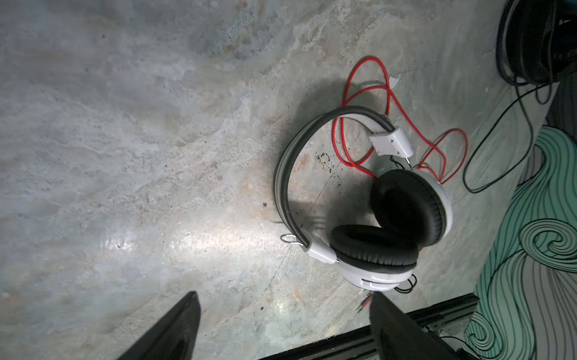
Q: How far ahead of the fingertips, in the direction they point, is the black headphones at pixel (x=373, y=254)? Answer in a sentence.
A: Along the tool axis, the black headphones at pixel (x=373, y=254) sits beyond the tool tip by 4.0 inches.
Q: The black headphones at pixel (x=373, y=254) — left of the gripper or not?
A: no
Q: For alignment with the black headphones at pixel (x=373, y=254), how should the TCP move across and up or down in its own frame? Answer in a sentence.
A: In the tool frame, pointing the fingers straight at the black headphones at pixel (x=373, y=254) calls for a shift of 3.9 inches to the right and 2.8 inches down.
